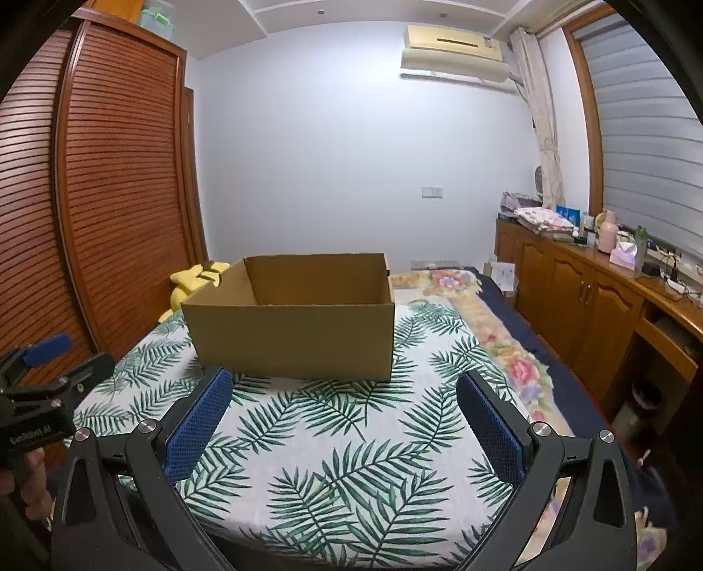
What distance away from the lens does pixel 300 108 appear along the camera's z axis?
5.755 feet

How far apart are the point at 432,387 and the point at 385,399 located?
71mm

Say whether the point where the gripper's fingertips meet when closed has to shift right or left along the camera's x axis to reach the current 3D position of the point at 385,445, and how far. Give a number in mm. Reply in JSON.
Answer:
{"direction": "right", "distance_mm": 45}

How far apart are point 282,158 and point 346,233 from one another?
810 millimetres

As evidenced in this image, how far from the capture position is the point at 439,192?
1969 millimetres

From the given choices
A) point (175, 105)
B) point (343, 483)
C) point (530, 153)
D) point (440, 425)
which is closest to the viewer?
point (343, 483)

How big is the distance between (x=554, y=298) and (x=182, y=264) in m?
2.053

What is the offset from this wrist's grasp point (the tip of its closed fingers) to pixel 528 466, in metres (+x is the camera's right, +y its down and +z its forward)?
(0.051, 0.013, -0.078)

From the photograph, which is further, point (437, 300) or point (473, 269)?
point (473, 269)

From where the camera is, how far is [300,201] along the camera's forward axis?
2070 millimetres

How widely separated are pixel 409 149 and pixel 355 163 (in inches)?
17.26

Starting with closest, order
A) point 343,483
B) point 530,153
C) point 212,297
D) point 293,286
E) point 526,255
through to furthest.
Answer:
point 343,483 → point 212,297 → point 293,286 → point 526,255 → point 530,153

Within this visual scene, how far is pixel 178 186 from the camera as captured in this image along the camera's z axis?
106.3 cm

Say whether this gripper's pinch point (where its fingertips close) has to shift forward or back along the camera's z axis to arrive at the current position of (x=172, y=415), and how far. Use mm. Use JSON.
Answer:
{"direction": "back", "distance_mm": 60}

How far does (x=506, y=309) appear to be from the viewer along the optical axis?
105.4 cm

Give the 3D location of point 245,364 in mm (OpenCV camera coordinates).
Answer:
(-149, 111, 379)

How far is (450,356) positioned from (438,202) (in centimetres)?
189.0

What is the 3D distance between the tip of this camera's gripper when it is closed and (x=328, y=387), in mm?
254

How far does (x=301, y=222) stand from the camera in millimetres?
2139

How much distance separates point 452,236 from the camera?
82.95 inches

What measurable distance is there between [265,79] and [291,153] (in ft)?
2.413

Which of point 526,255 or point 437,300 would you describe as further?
point 526,255

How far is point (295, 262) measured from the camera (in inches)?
21.74

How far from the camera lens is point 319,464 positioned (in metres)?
0.245

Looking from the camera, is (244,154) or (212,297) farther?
(244,154)

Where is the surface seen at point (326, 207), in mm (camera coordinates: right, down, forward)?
(-146, -663, 2083)

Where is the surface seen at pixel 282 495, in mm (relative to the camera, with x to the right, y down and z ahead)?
(-61, 202, 206)
